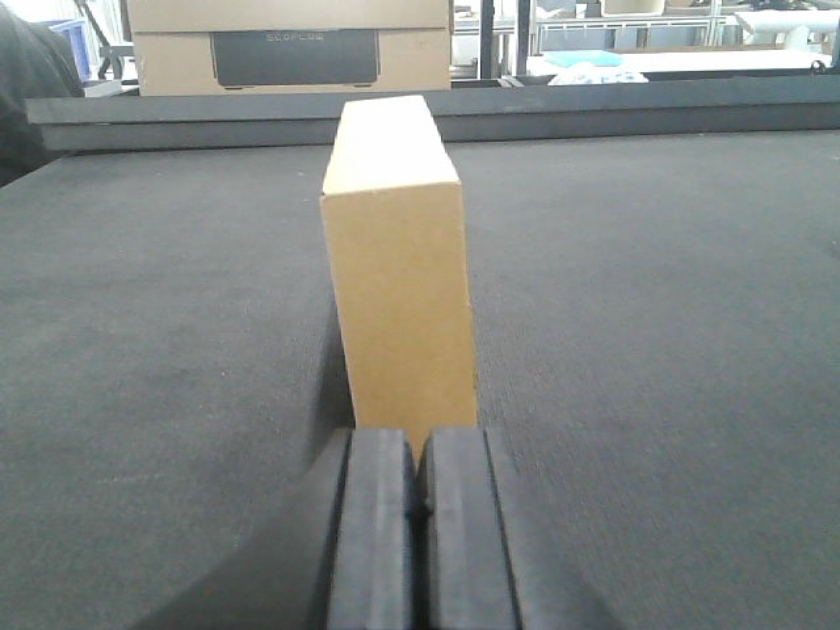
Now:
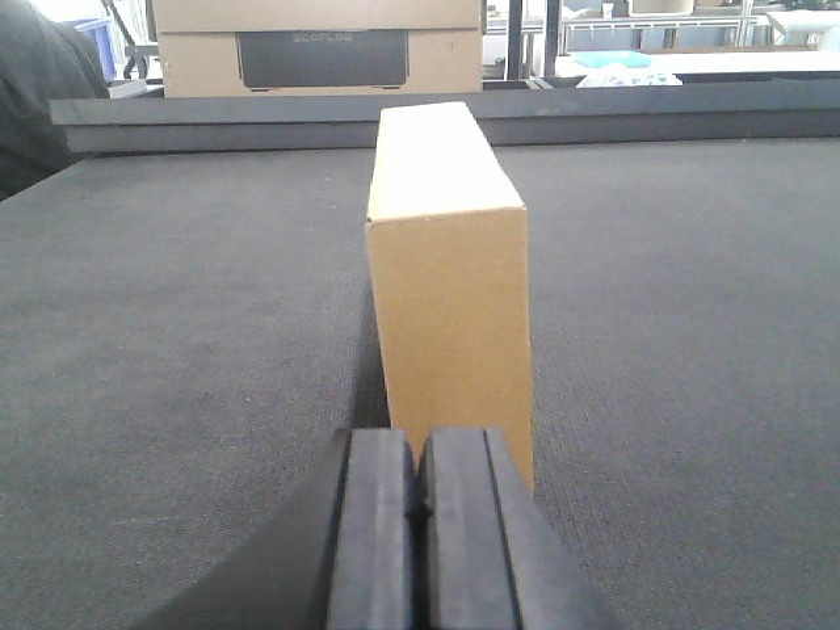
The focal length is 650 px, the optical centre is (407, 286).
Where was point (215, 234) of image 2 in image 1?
[192, 226]
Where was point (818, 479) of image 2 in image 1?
[739, 431]
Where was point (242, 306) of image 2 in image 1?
[217, 292]
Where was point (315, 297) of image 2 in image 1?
[288, 282]
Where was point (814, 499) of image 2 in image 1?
[734, 447]
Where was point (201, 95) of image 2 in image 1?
[176, 93]
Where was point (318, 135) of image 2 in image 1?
[292, 132]
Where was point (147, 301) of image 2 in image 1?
[126, 288]
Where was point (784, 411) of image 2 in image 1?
[714, 374]
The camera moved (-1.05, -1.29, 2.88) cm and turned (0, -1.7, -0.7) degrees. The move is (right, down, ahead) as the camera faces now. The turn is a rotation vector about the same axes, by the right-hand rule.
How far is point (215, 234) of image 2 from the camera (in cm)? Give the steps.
In image 1: (192, 226)
Lens distortion: small
Without the rotation = (192, 226) rotated by (0, 1.7, 0.7) degrees = (214, 224)
Shift in y = 224 - 234 = -10 px
Pixels from centre = 224 - 286 = -62 px
Depth = (focal length * move down - pixels from centre * move ahead) / shift = (650 * (-1.29) - (-62) * 2.88) / (-10) = (-838.5 - (-178.56)) / (-10) = -659.94 / (-10) = 66.0 cm
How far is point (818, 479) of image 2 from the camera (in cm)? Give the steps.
In image 1: (739, 431)
Lens distortion: small
Without the rotation = (739, 431) rotated by (0, 1.7, 0.7) degrees = (762, 438)
Shift in x = 762 - 818 = -56 px
Pixels from centre = 762 - 407 = 355 px
Depth = (focal length * move right - pixels from centre * move ahead) / shift = (650 * (-1.05) - 355 * 2.88) / (-56) = (-682.5 - 1022.4) / (-56) = -1704.9 / (-56) = 30.4 cm
